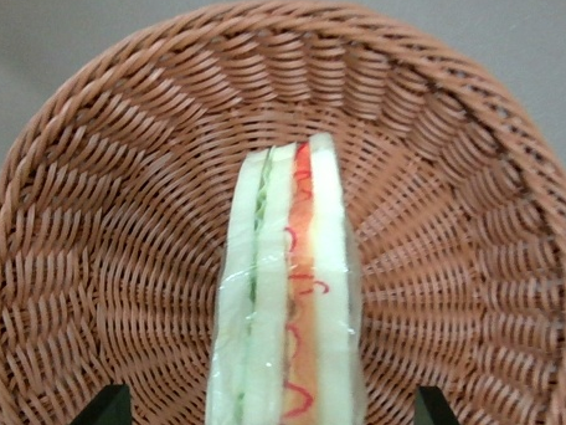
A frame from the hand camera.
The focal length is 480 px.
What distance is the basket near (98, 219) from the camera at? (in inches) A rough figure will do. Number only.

11

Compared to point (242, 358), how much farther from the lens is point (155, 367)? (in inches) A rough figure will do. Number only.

4

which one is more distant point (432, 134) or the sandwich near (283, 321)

point (432, 134)

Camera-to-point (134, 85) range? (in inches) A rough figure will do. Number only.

9

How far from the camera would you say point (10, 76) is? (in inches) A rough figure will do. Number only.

11

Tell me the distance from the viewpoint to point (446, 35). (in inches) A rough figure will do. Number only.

10

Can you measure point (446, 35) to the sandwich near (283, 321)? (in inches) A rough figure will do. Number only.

7

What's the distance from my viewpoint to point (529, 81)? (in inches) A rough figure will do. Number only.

10

